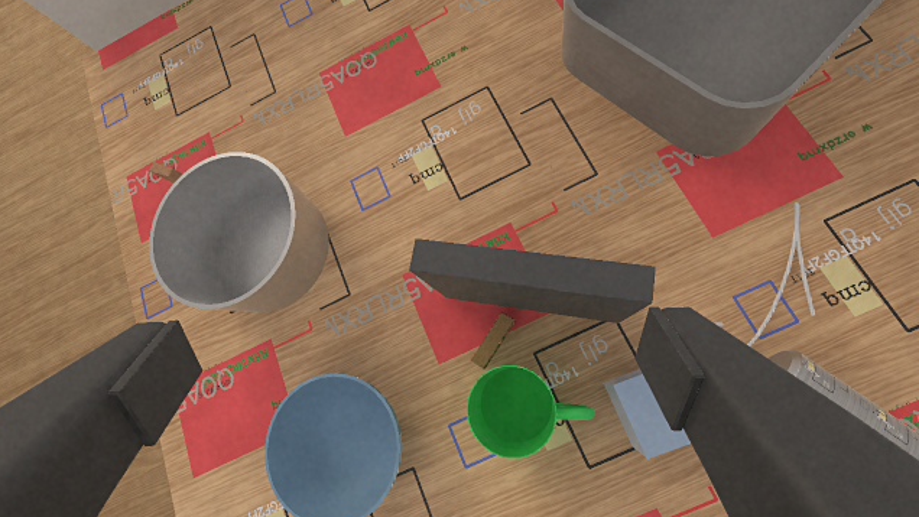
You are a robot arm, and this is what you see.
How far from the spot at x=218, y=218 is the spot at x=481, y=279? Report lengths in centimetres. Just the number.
38.1
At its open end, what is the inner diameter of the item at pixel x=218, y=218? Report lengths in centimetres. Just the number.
16.1
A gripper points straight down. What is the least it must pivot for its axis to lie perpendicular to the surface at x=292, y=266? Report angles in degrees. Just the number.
85
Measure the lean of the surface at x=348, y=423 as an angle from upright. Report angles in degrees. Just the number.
90
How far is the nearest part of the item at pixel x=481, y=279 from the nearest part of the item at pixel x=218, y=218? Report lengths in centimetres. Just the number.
14.5
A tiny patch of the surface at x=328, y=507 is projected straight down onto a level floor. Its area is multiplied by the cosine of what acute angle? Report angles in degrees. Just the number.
63
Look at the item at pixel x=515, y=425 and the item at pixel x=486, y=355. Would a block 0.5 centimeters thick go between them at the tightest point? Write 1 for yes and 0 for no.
1
